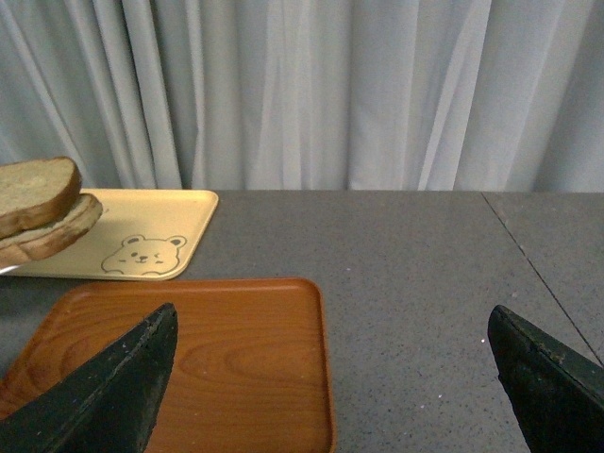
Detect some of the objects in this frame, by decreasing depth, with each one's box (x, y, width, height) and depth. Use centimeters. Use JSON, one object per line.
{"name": "white curtain", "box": [0, 0, 604, 192], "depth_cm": 60.1}
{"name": "yellow bear tray", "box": [9, 189, 209, 91], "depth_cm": 56.4}
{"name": "brown wooden tray", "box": [0, 278, 335, 175], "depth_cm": 35.9}
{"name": "bread slice", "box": [0, 157, 81, 82], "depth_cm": 35.3}
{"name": "bread slice", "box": [0, 193, 103, 76], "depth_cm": 33.6}

